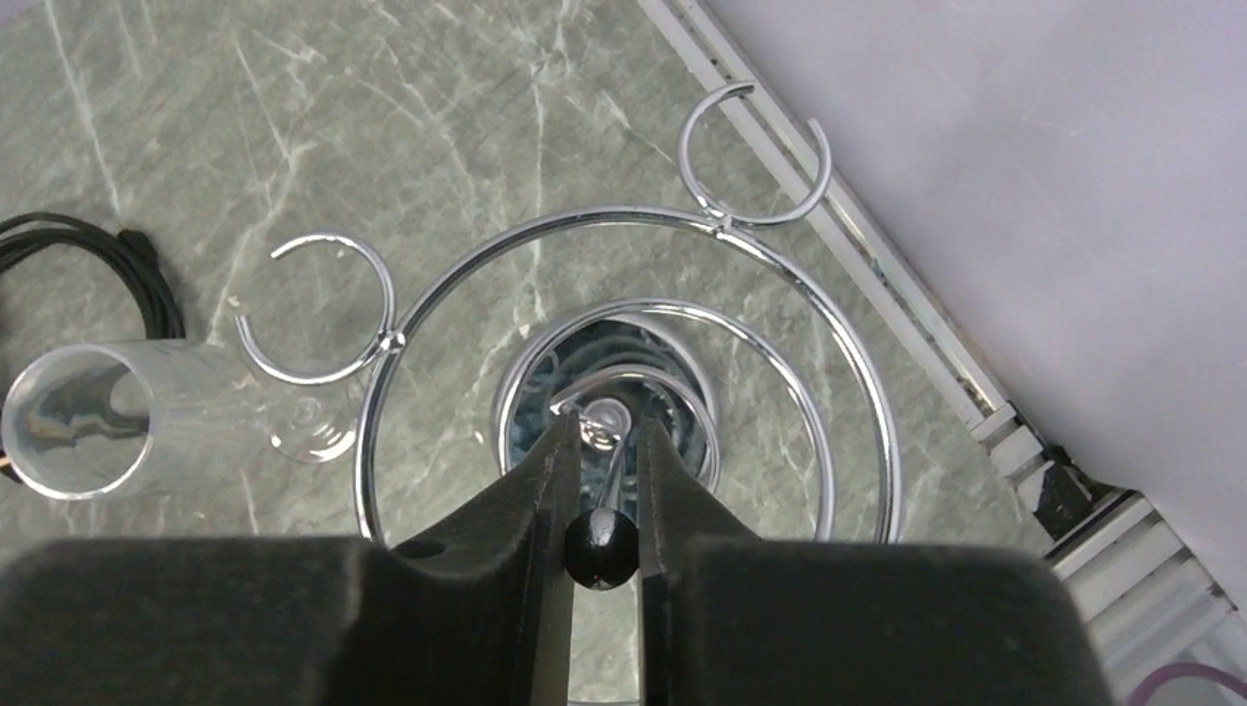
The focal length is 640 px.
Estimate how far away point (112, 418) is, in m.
0.263
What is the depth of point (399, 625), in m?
0.041
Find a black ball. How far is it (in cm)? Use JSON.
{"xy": [603, 537], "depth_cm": 10.8}
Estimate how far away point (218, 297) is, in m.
0.421
